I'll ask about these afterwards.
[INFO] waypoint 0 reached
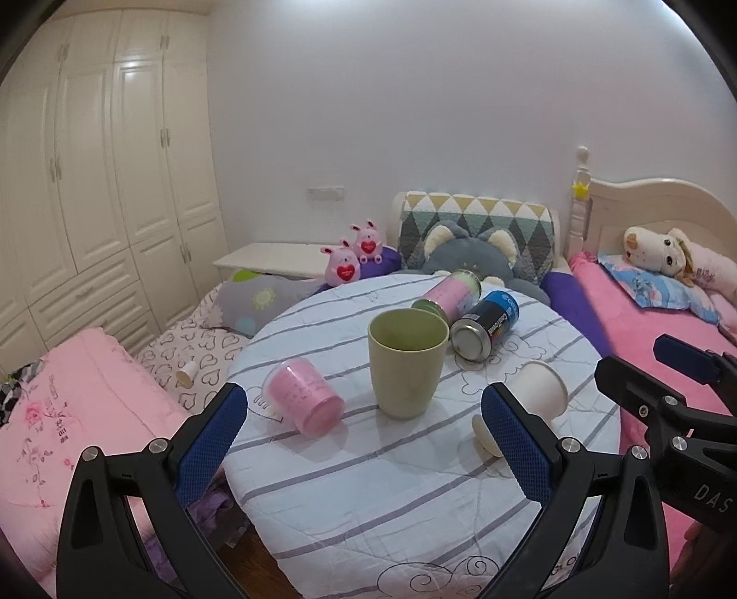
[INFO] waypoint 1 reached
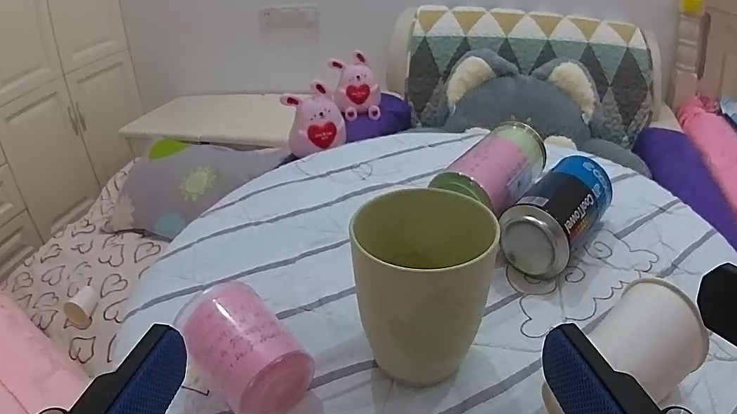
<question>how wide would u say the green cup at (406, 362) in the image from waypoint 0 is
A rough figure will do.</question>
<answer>Roughly 0.07 meters.</answer>
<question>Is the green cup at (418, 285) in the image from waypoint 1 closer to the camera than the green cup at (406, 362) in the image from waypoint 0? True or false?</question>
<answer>True.</answer>
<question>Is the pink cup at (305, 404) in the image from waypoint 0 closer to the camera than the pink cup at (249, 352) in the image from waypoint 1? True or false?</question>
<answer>False.</answer>
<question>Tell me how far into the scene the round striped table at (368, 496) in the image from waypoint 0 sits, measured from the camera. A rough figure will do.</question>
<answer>Roughly 0.21 meters.</answer>
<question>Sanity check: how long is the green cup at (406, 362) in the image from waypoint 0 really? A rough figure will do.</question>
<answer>Roughly 0.12 meters.</answer>
